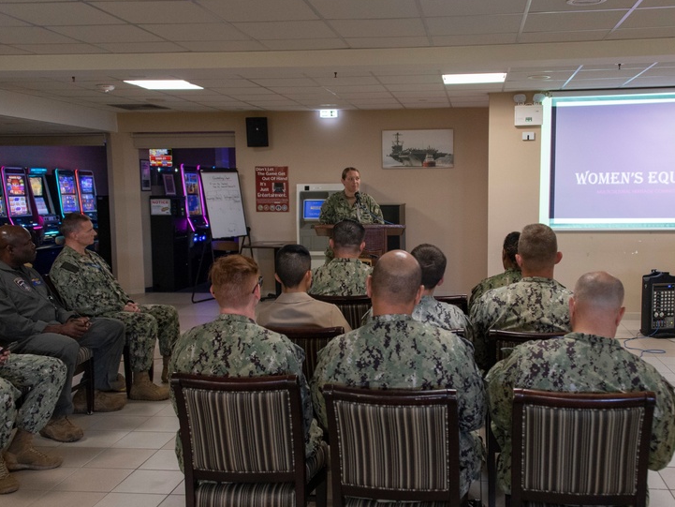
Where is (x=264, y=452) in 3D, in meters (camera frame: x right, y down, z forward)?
(-0.25, 0.70, 2.32)

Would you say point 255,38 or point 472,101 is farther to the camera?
point 472,101

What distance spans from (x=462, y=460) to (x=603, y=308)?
717 mm

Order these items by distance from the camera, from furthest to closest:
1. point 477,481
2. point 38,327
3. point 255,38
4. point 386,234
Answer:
point 386,234
point 255,38
point 38,327
point 477,481

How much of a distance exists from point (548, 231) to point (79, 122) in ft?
24.5

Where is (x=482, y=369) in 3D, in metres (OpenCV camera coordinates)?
(0.75, 0.60, 3.36)

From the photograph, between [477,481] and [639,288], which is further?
[639,288]

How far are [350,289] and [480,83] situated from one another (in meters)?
3.48

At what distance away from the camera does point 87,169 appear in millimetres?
13765

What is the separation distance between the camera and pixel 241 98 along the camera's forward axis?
8.05 m

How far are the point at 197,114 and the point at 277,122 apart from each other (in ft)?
3.76

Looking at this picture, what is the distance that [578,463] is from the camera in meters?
1.98

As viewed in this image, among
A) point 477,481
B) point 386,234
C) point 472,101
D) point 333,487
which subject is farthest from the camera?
point 472,101

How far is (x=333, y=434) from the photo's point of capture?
2.17 metres

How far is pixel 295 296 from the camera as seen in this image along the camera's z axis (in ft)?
10.8

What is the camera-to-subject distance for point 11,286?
4276 millimetres

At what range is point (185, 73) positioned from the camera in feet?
20.6

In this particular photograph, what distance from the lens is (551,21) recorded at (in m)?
4.73

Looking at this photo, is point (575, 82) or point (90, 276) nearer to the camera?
point (90, 276)

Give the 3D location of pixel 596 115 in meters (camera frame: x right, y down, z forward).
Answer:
(3.00, -1.59, 7.47)

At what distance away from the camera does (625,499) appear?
2.00 metres

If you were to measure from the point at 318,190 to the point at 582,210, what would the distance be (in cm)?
358

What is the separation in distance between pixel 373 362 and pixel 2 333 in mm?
2939
